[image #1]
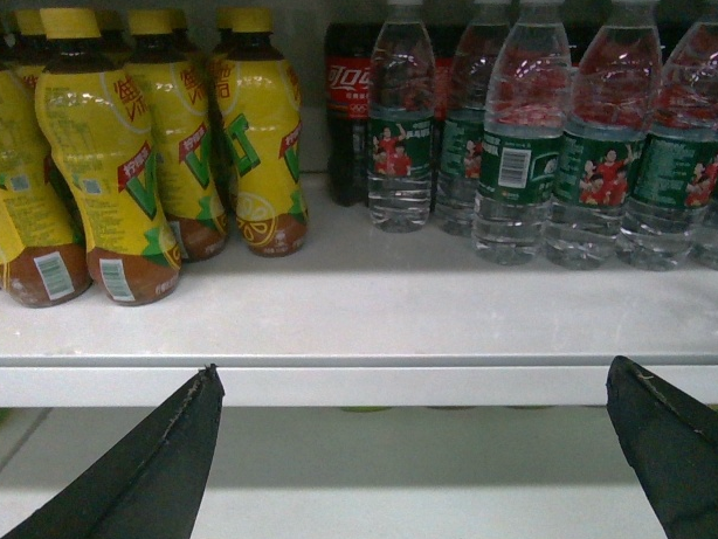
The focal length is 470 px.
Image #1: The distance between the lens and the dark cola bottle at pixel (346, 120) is forty-nine centimetres.
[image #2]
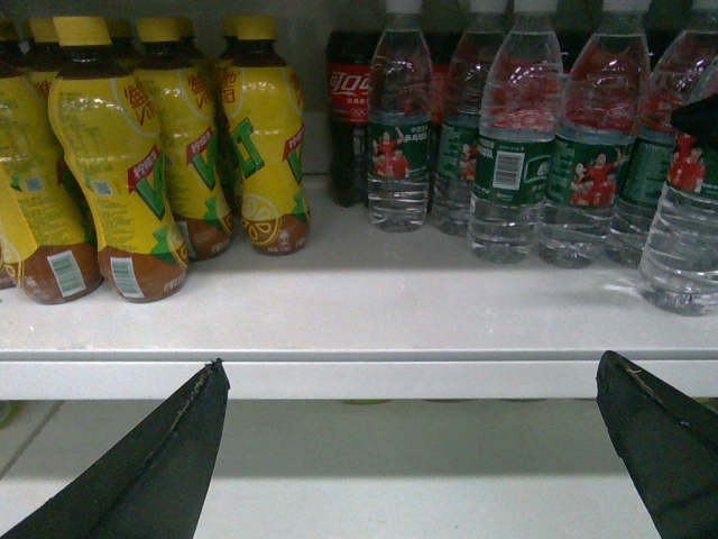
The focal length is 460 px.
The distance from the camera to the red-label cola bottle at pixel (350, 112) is forty-eight centimetres.
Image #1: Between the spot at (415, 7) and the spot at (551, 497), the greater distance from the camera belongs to the spot at (551, 497).
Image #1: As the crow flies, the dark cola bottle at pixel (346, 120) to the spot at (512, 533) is forty-six centimetres.
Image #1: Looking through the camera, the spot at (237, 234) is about forty-nine centimetres away.
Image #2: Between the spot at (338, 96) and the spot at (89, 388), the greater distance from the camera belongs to the spot at (338, 96).
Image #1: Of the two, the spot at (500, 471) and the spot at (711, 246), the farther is the spot at (500, 471).
